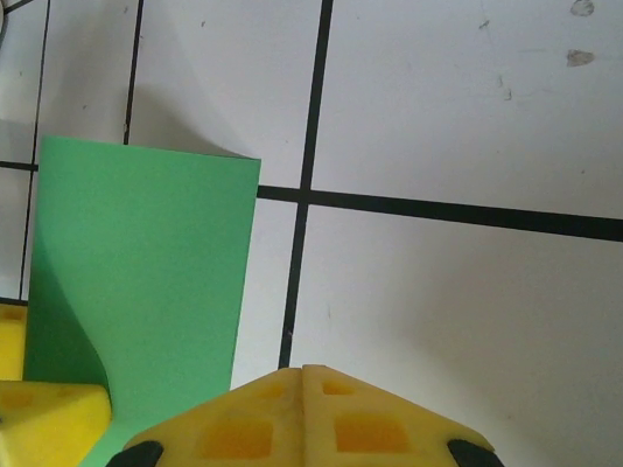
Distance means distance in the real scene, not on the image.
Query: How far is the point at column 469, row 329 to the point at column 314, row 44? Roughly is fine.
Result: approx. 85 millimetres
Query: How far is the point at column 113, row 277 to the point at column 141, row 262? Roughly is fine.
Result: approx. 12 millimetres
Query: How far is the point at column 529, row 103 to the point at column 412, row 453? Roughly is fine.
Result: approx. 70 millimetres
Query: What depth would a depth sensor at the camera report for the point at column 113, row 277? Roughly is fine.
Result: approx. 152 millimetres
